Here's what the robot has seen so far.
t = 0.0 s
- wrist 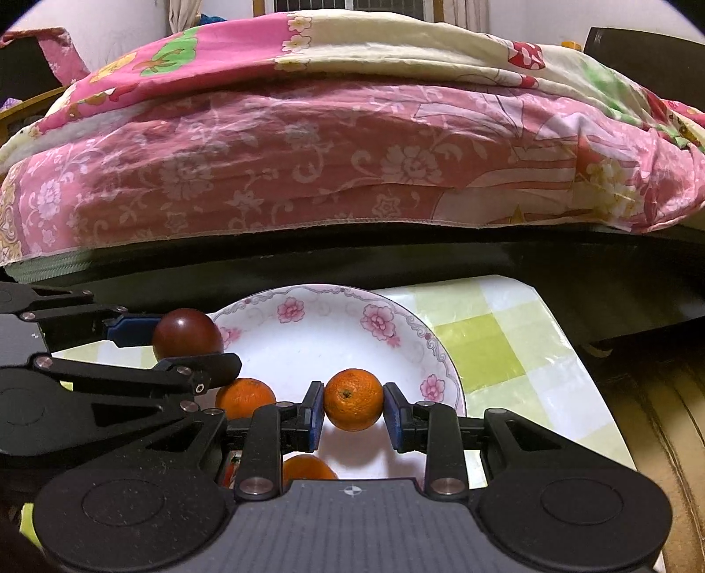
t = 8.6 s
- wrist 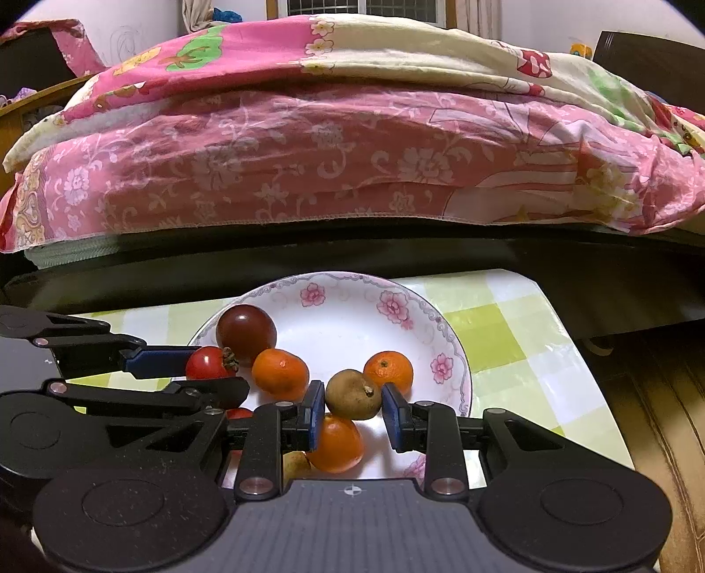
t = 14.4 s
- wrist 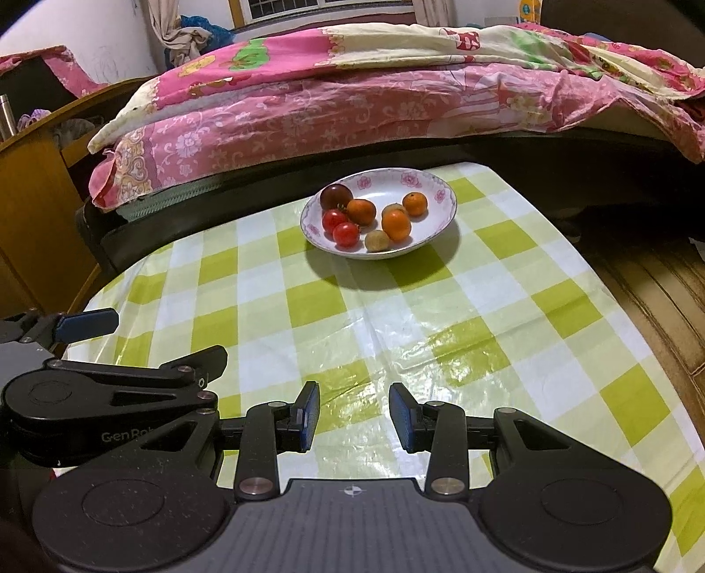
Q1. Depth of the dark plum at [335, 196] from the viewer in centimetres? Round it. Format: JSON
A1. {"value_cm": 38}

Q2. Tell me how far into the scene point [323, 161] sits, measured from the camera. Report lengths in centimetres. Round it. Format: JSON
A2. {"value_cm": 44}

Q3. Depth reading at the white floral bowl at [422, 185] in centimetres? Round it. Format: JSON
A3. {"value_cm": 40}

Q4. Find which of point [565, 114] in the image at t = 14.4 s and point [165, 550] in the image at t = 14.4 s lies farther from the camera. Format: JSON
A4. {"value": "point [565, 114] in the image at t = 14.4 s"}

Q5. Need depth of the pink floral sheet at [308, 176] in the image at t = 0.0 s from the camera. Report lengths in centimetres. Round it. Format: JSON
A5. {"value_cm": 22}

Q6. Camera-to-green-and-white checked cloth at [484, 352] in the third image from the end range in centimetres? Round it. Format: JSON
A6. {"value_cm": 21}

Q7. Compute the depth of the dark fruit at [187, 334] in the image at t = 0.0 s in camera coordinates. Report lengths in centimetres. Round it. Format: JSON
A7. {"value_cm": 16}

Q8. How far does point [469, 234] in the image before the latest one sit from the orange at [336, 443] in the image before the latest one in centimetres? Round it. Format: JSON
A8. {"value_cm": 20}

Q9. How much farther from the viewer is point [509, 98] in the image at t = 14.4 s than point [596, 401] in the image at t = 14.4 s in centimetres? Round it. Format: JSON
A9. {"value_cm": 19}

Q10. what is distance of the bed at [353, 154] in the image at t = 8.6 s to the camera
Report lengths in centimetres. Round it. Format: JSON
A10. {"value_cm": 23}

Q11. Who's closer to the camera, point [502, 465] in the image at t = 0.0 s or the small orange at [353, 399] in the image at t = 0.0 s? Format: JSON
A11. {"value": "point [502, 465] in the image at t = 0.0 s"}

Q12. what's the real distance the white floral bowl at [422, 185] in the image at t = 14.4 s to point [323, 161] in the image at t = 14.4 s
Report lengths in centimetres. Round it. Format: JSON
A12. {"value_cm": 15}

